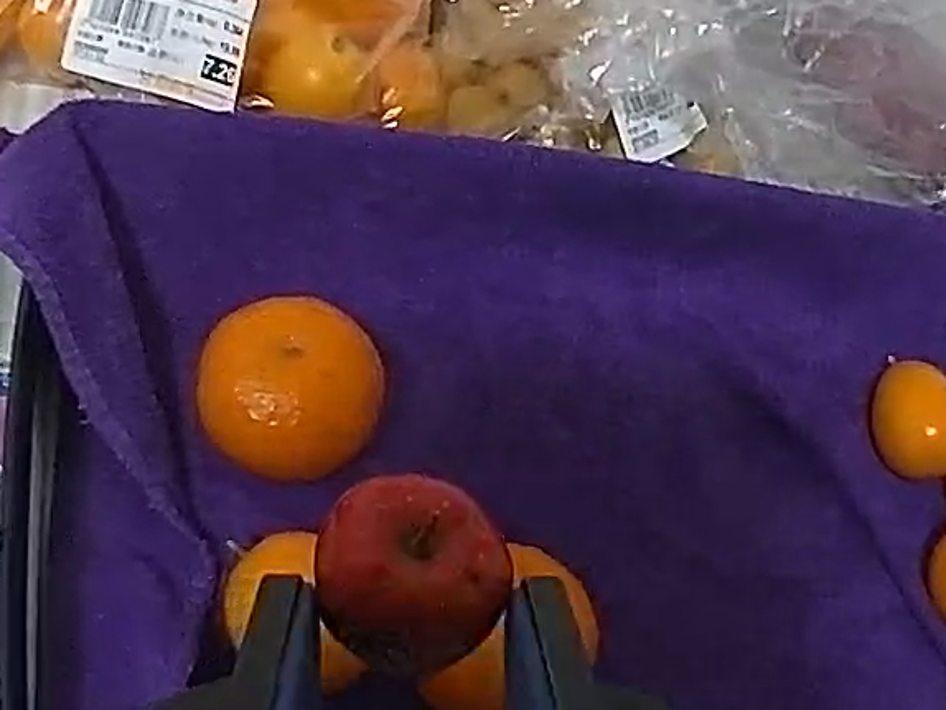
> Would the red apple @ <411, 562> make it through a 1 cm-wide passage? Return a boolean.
false
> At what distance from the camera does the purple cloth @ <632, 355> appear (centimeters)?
roughly 28.7 cm
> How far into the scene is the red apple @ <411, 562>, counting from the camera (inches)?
roughly 4.6 in
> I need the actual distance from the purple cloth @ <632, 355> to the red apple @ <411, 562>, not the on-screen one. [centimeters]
roughly 18.4 cm
